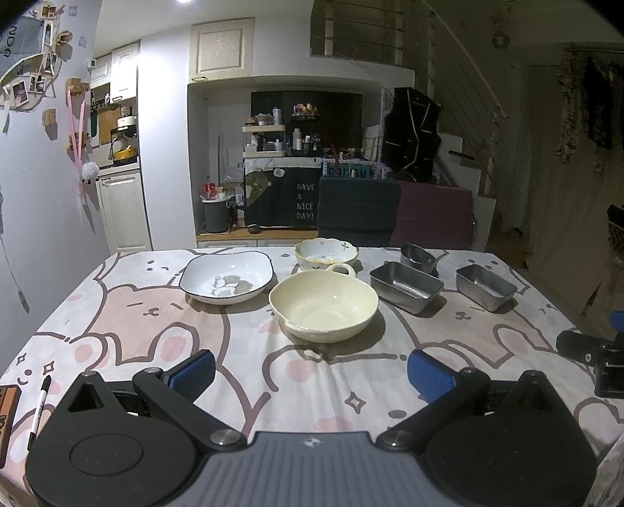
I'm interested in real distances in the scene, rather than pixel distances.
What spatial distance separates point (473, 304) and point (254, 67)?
2.020 metres

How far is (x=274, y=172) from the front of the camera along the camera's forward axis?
82.70 inches

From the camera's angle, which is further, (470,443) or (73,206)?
(73,206)

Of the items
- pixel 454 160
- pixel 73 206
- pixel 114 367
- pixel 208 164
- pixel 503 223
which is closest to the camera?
pixel 114 367

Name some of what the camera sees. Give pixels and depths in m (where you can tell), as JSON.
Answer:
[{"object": "black marker pen", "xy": [39, 410]}, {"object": "cartoon-bear tablecloth", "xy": [129, 312], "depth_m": 0.495}, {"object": "round cream ceramic bowl", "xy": [324, 306], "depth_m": 0.539}]

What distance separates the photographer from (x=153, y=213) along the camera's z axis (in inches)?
81.72

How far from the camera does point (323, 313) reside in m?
0.521

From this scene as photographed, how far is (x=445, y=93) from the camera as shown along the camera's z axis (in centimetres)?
173.9

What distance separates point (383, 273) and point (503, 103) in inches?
107.07

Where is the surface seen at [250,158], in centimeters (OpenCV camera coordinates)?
(-46.7, -96.9, 205.5)

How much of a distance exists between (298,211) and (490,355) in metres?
2.002

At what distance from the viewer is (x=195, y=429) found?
0.207ft

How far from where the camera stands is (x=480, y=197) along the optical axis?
7.066ft

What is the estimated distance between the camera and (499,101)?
5.685ft

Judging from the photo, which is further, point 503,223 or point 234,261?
point 503,223

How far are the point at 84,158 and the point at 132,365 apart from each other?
38.61 inches

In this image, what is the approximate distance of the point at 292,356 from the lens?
0.426 meters

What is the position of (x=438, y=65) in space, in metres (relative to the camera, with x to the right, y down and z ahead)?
(0.988, -1.714, 1.624)
